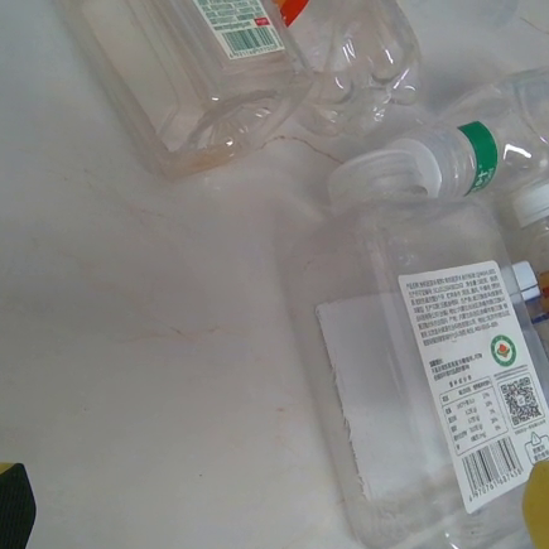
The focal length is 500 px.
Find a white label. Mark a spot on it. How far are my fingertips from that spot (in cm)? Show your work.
Where the fingertips would meet: at (276, 486), depth ≈ 9.4 cm
White label: at (496, 419), depth ≈ 18.5 cm
Forward = object depth - fingertip depth = 18.5 - 9.4 = 9.1 cm
Right of the fingertips ≈ 8.4 cm
Down from the fingertips ≈ 0.9 cm
Total distance = √(forward² + right² + down²) = √(9.1² + 8.4² + 0.9²) = 12.4 cm
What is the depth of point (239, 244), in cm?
21.0
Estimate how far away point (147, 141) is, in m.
0.202
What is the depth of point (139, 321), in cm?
18.1
